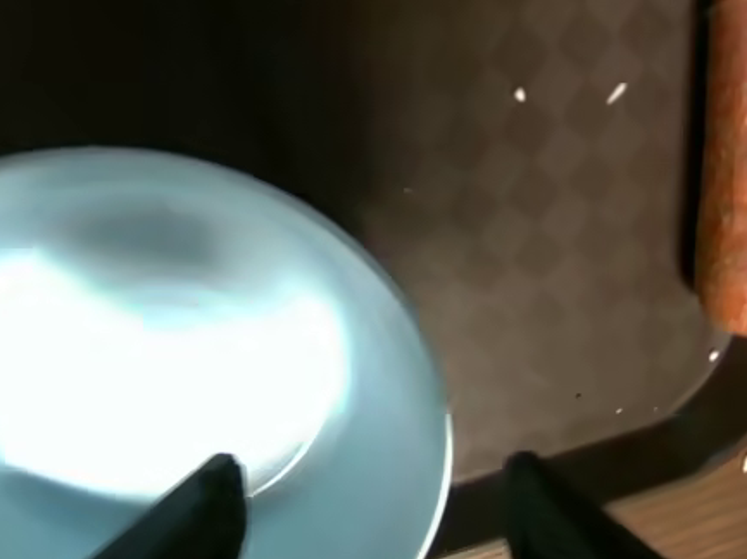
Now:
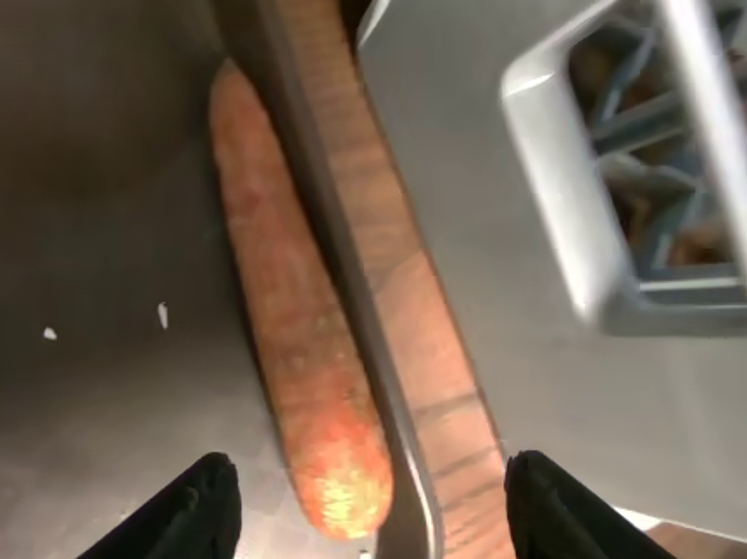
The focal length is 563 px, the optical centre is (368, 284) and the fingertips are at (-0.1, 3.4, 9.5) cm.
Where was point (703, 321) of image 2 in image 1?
out of view
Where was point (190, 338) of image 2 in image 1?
[629, 118]
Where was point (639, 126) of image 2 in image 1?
out of view
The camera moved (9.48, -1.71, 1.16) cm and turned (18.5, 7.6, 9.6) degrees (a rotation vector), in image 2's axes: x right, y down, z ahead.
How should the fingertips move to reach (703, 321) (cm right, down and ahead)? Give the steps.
In image 1: out of view, so can't triangulate
Depth: about 10.8 cm
Right of the camera = (x - centre x) * depth / focal length = (703 - 368) * 10.8 / 563 = 6.4 cm
Down from the camera = (y - centre y) * depth / focal length = (321 - 284) * 10.8 / 563 = 0.7 cm
Offset = (right, down, depth) - fingertips = (6.4, 0.7, 10.8) - (-0.1, 3.4, 9.5) = (6.5, -2.7, 1.3) cm
Between the fingers? no
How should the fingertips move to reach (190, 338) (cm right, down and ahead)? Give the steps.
In image 1: (629, 118)
Lens distortion: small
With the camera's turn undone = (629, 118) rotated by (-18.5, -7.6, -9.6) degrees = (519, 276)
Shift in x = 519 - 190 = 329 px
Pixels from centre = 519 - 368 = 151 px
Depth = (focal length * move right - pixels from centre * move ahead) / shift = (563 * 9.48 - 151 * 1.16) / 329 = (5337.24 - 175.16) / 329 = 5162.08 / 329 = 15.7 cm
Right of the camera = (x - centre x) * depth / focal length = (190 - 368) * 15.7 / 563 = -5.0 cm
Down from the camera = (y - centre y) * depth / focal length = (338 - 284) * 15.7 / 563 = 1.5 cm
Offset = (right, down, depth) - fingertips = (-5.0, 1.5, 15.7) - (-0.1, 3.4, 9.5) = (-4.9, -1.9, 6.2) cm
Between the fingers? no
